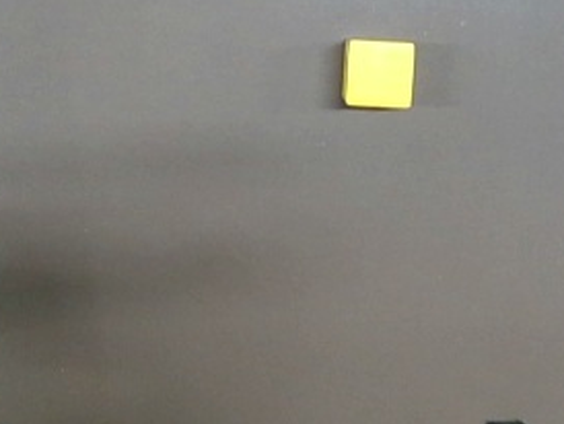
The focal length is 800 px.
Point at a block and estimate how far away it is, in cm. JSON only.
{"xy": [377, 66], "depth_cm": 61.6}
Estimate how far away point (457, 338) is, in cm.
68.9
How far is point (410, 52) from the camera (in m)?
0.620
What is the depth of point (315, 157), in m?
0.667
